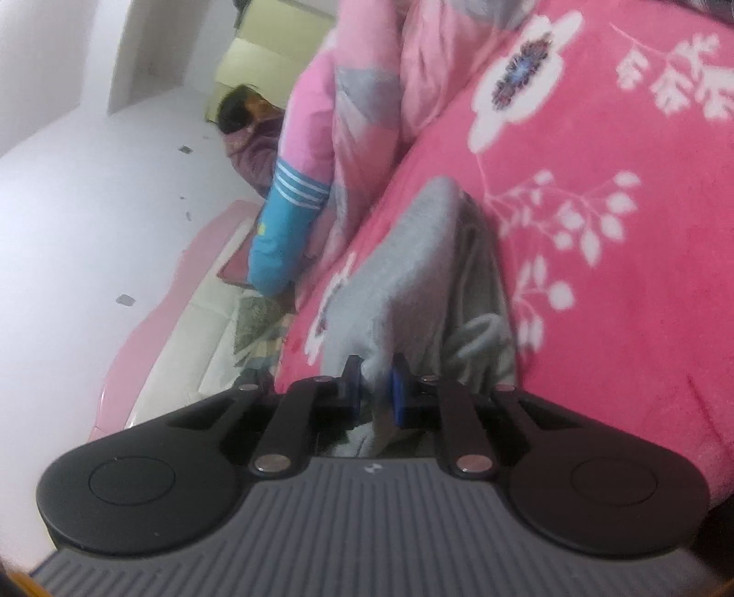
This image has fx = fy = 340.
Which one is more distant from the lens: the point at (251, 294) or the bedspread seen at (597, 229)?
=> point at (251, 294)
Which one is more distant from the lens: the point at (171, 402) or the point at (244, 28)?
=> point at (244, 28)
Which one is more distant from the lens: the point at (250, 225) or the point at (536, 385)?
=> point at (250, 225)
Which one is more distant from the lens: the point at (488, 101) or the point at (581, 322)?
=> point at (488, 101)
I'm wondering how far the bedspread seen at (597, 229) is from the point at (244, 28). (in centimetres) Digits only.
=> 259.6
What is the distance between the point at (488, 101) and the point at (171, 402), measured point to point? (in centimetres) Digits only.
=> 124.8
